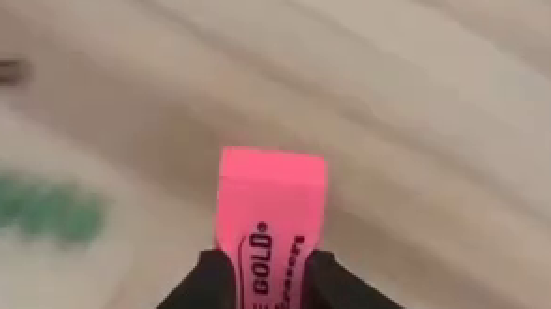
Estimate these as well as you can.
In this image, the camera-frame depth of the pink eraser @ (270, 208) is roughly 0.106m.
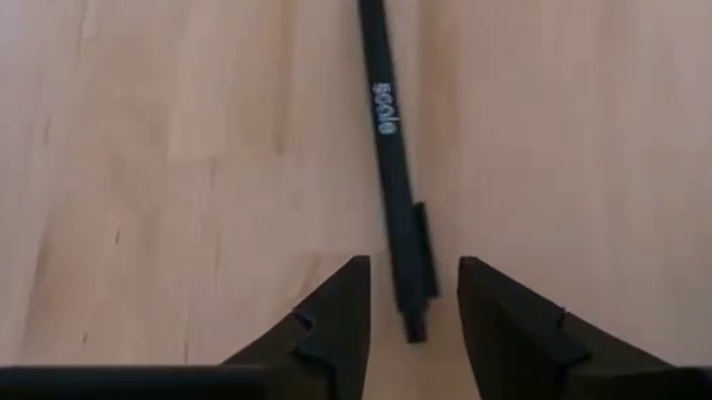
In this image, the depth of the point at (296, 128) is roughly 0.155m.
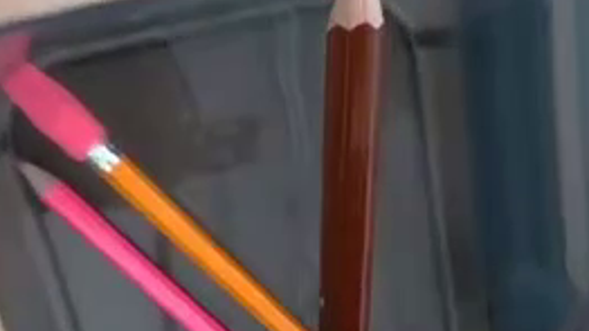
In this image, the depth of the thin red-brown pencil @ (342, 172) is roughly 0.087m.
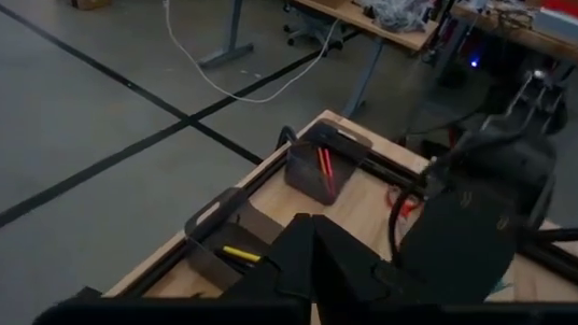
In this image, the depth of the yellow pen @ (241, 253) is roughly 0.584m.
